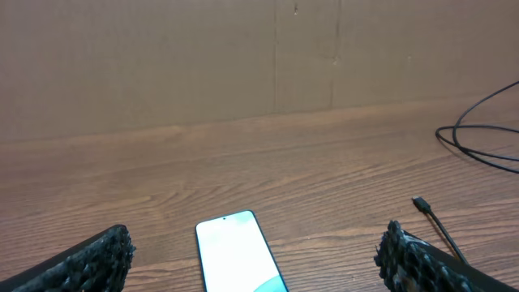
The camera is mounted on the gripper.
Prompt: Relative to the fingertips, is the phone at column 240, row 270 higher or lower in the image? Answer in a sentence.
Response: The phone at column 240, row 270 is lower in the image.

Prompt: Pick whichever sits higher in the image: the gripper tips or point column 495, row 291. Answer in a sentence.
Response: In the image, the gripper tips appear higher than point column 495, row 291.

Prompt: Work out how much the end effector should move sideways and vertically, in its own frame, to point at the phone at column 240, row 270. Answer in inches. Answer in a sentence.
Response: The alignment correction needed for the phone at column 240, row 270 in the end effector's frame is 0.8 in to the left and 6.4 in down.

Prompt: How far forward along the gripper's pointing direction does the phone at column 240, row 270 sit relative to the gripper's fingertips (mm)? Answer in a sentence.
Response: The axial distance from the jaws to the phone at column 240, row 270 is 116 mm.

